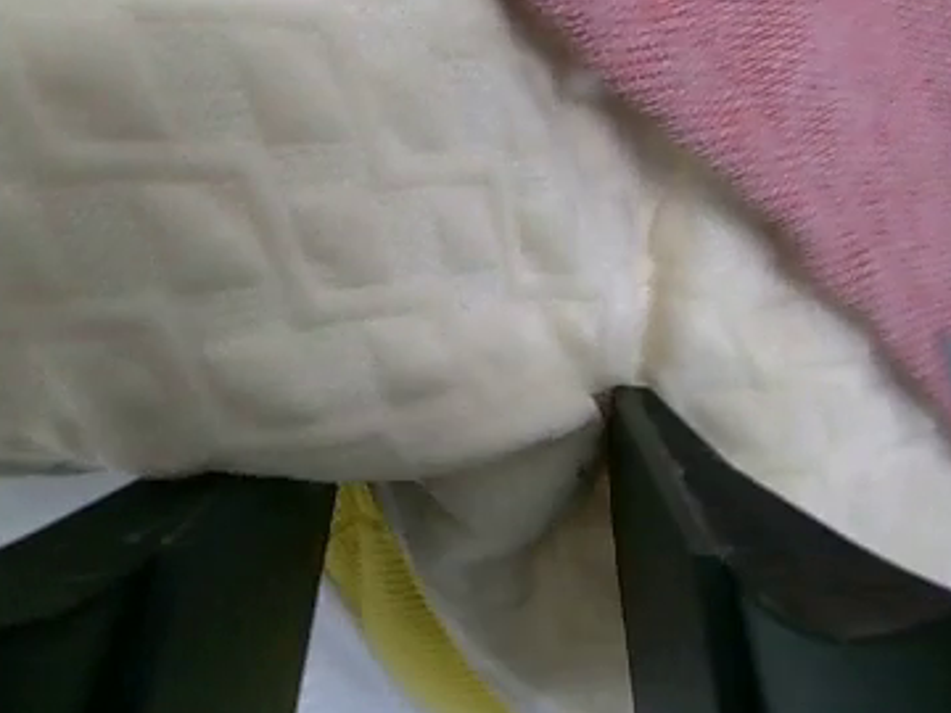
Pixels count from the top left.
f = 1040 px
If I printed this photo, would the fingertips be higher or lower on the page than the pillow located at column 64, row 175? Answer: Lower
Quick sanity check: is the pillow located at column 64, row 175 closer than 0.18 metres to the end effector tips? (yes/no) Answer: Yes
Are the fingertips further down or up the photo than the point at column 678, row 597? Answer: Up
